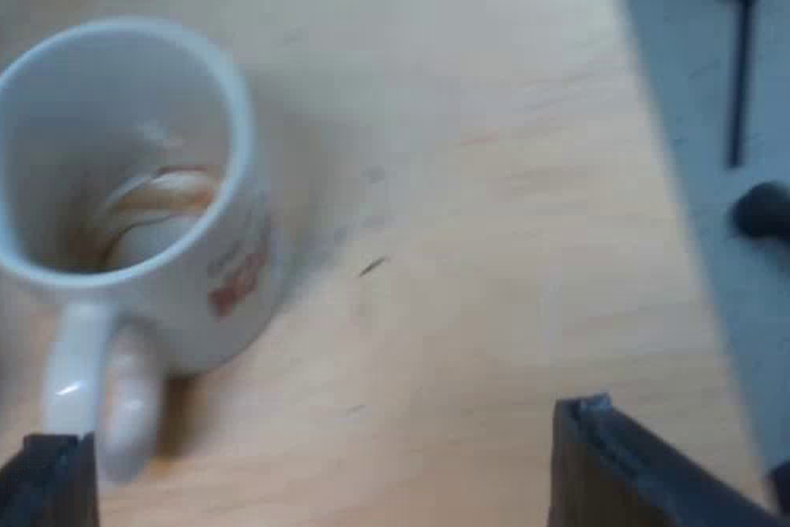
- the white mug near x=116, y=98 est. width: 7.8cm.
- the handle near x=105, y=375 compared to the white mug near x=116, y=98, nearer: The handle.
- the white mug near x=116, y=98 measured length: 11.8cm.
